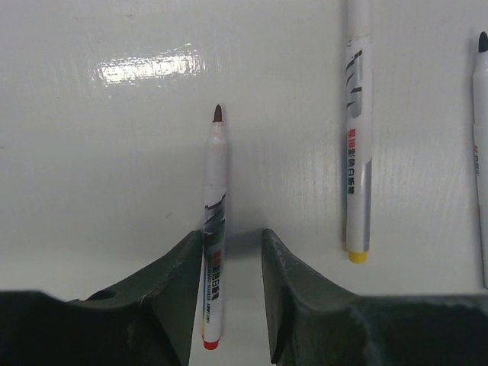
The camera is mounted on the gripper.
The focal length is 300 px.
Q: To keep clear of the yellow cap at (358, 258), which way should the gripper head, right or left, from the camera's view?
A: left
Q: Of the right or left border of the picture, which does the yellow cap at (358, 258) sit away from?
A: left
